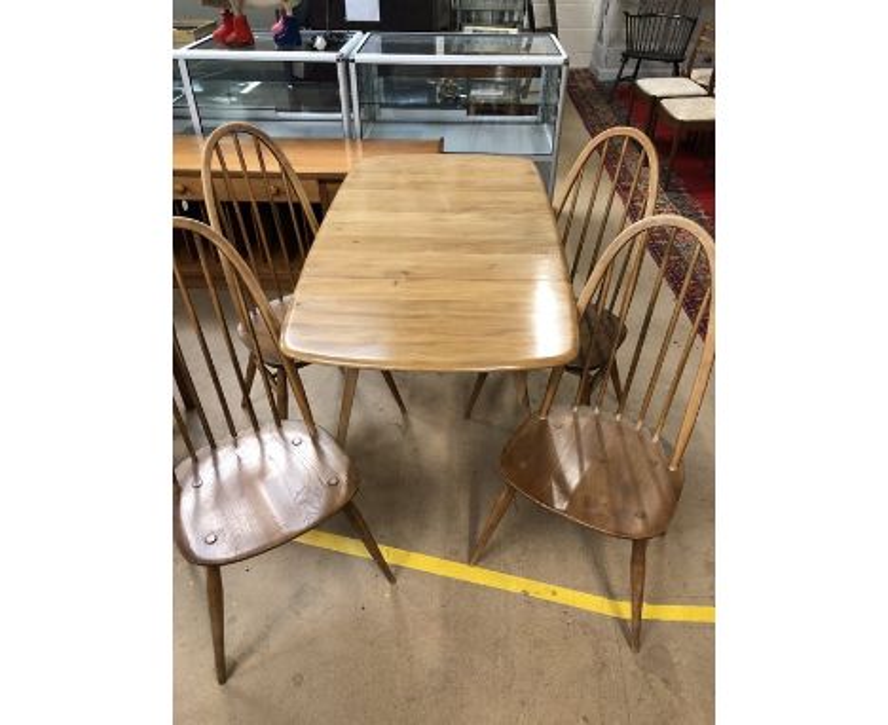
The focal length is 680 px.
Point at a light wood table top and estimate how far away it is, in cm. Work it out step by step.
Location: (437, 272)
Opposite edges: (296, 287), (562, 257)
Size in the image = sqrt((562 - 296)^2 + (287 - 257)^2) = 268 px
Physical size ≈ 73.6 cm
Depth = focal length * physical size / size in the image = 680 * 73.6 / 268 = 186.7 cm
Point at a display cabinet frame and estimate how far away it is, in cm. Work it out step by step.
Location: (465, 61)
Opposite edges: (350, 59), (564, 101)
Size in the image = sqrt((564 - 350)^2 + (101 - 59)^2) = 218 px
Physical size ≈ 99.1 cm
Depth = focal length * physical size / size in the image = 680 * 99.1 / 218 = 309.1 cm
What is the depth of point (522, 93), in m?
3.562
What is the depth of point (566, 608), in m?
2.046
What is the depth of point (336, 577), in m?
2.121
